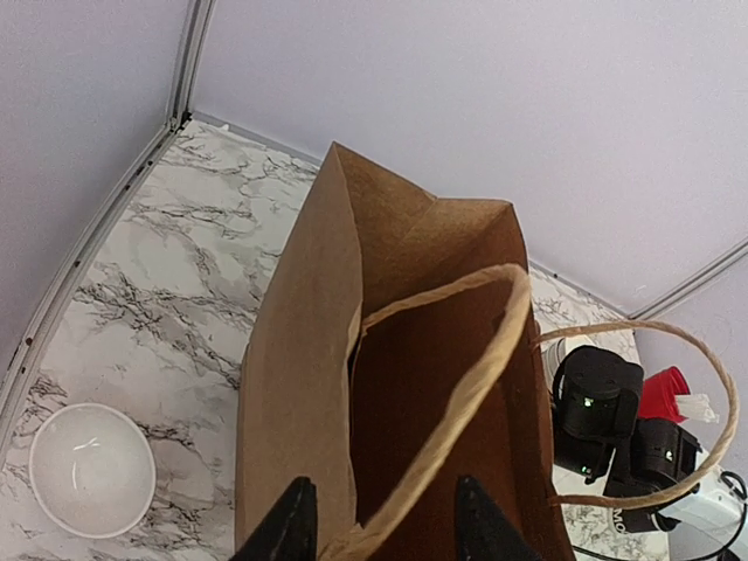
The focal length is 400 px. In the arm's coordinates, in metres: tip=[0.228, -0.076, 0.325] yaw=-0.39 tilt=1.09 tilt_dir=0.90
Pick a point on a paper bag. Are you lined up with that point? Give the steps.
Paper bag: pixel (341, 408)
Spot straight below the gripper: (237, 505)
Error right in the picture ≈ -0.001 m
Error up in the picture ≈ 0.031 m
Picture right, in the arm's axes = (cos(yaw), sin(yaw)) = (cos(-0.39), sin(-0.39)) = (0.925, -0.380)
Picture up, in the arm's axes = (-sin(yaw), cos(yaw)) = (0.380, 0.925)
Move = error right × picture right + error up × picture up = -0.001 × (0.925, -0.380) + 0.031 × (0.380, 0.925) = (0.011, 0.029) m
Target = tip + move = (0.228, -0.076) + (0.011, 0.029) = (0.239, -0.047) m
Length of the move = √(0.011² + 0.029²) = 0.031 m
Lined up (within 0.02 m)? 0.031 ≥ 0.02, so no
